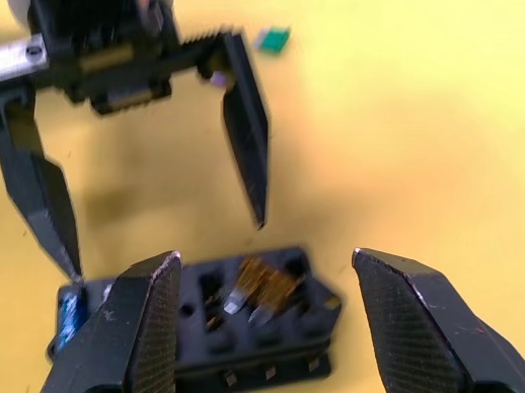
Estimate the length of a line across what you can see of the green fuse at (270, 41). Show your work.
Real span ~ 2.0 cm
Edges: (255, 41), (287, 41)
Apparent span = 287 - 255 = 32 px
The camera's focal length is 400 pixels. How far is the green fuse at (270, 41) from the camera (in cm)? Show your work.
Depth = focal length * real span / apparent span = 400 * 2.0 / 32 = 25.0 cm
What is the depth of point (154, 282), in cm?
7.6
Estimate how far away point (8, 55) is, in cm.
14.3
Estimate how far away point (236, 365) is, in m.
0.13
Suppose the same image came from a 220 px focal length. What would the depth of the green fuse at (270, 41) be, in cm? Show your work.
Depth = focal length * real span / apparent span = 220 * 2.0 / 32 = 13.8 cm
